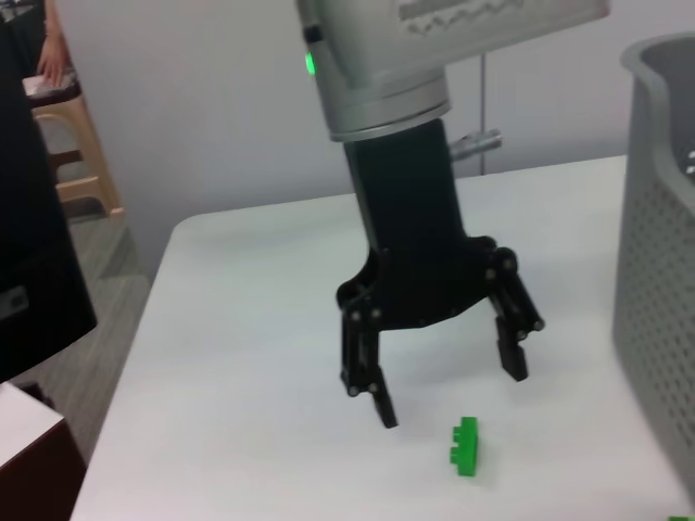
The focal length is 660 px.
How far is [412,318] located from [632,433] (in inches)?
6.24

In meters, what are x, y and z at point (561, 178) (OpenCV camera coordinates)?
(0.203, -0.084, 0.645)

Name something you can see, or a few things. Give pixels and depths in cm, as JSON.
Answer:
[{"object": "green block", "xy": [466, 445], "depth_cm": 37.2}]

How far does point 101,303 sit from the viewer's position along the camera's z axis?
6.217ft

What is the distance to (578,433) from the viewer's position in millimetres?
387

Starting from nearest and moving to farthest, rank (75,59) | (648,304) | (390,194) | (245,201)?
(390,194)
(648,304)
(75,59)
(245,201)

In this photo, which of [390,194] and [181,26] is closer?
[390,194]

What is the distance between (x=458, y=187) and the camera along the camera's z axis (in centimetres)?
65.7

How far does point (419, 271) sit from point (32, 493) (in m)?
0.629

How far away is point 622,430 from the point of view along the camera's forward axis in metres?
0.385

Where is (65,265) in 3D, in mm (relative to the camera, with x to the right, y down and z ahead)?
(-289, 1, 665)

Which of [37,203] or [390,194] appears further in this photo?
[37,203]

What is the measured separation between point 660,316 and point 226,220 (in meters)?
0.432

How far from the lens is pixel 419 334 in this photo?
1.566ft

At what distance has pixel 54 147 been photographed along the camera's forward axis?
2608 millimetres

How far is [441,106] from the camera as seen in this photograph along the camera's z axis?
28.7cm

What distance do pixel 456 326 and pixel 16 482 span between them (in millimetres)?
536

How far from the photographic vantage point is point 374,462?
38.7 cm
